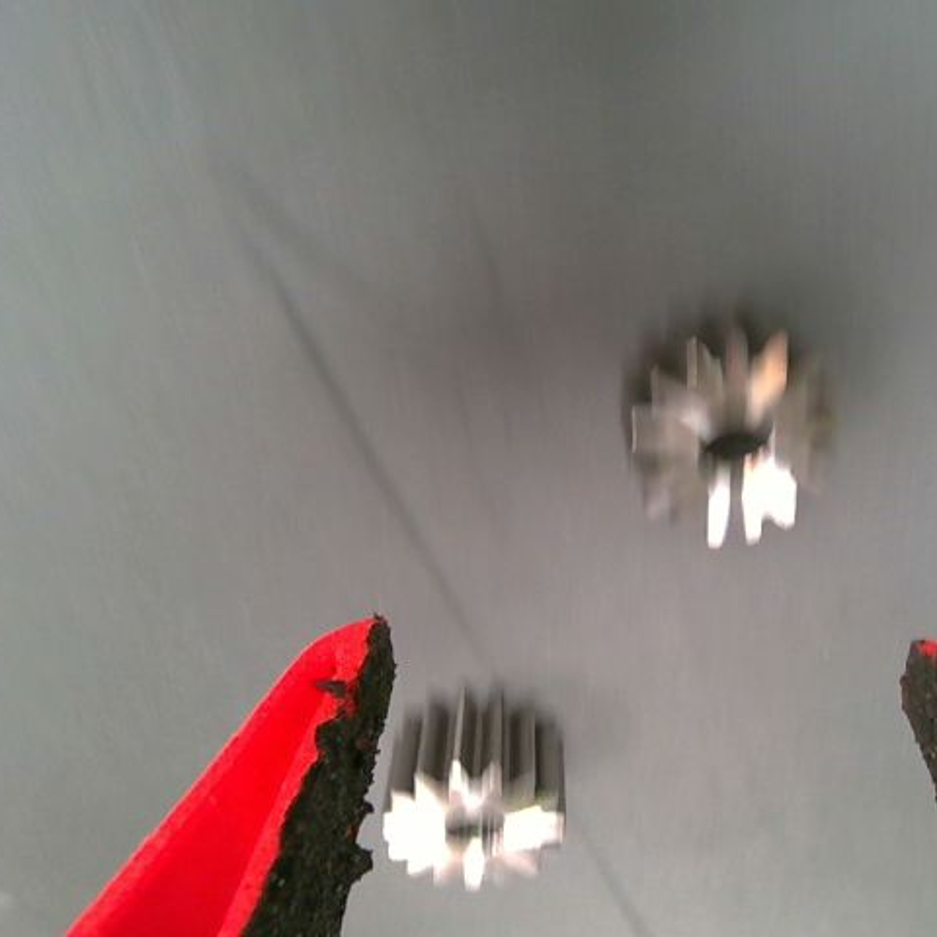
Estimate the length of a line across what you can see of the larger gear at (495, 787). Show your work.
Physical size ≈ 5.0 cm
Opposite edges: (387, 787), (563, 787)
Size in pixels = 563 − 387 = 176 px
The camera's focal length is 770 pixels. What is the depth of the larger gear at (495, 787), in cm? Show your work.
Distance = focal length × physical size / size in pixels = 770 × 5.0 / 176 = 21.9 cm
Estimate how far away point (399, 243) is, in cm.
15.4
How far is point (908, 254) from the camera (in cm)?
16.2
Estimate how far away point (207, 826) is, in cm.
6.5
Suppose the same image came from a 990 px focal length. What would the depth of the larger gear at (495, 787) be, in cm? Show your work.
Distance = focal length × physical size / size in pixels = 990 × 5.0 / 176 = 28.1 cm
